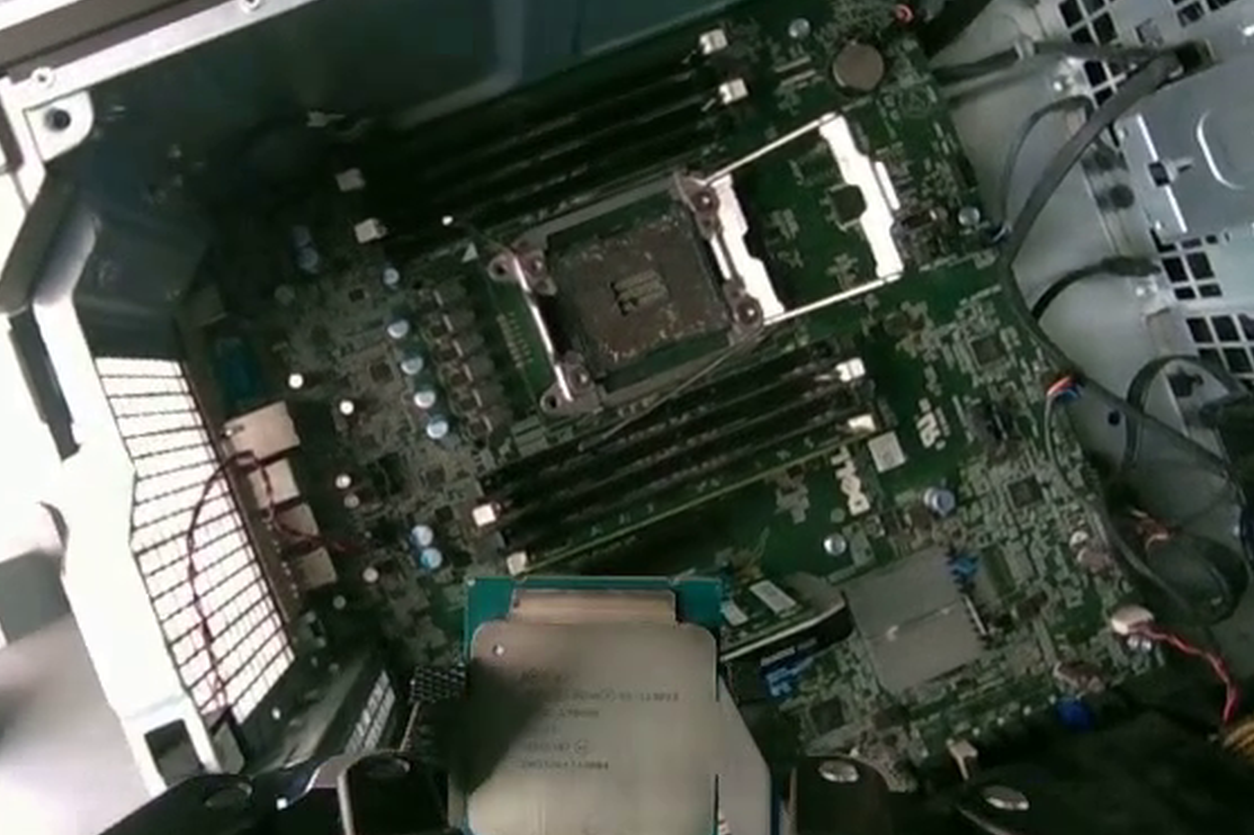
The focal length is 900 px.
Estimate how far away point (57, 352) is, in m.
0.21
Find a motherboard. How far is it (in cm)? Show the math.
Position in the image: (647, 313)
Edge pixels: (282, 560), (1025, 332)
Apparent span = sqrt((1025 - 282)^2 + (560 - 332)^2) = 777 px
True span ≈ 30.1 cm
Distance = focal length * true span / apparent span = 900 * 30.1 / 777 = 34.9 cm
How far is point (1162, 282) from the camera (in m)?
0.36
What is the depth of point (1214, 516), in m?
0.34
